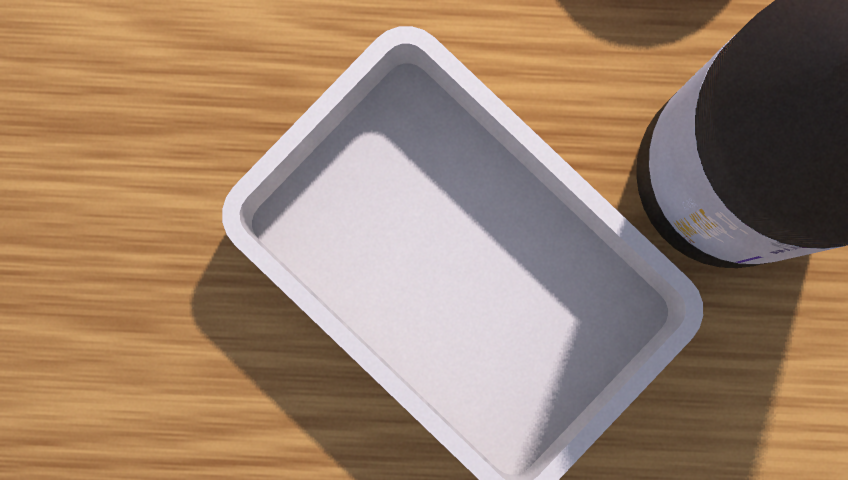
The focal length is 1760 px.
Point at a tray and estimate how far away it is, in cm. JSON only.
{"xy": [462, 261], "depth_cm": 68.8}
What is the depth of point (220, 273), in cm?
69.1
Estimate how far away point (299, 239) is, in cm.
68.9
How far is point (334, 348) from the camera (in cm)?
68.9
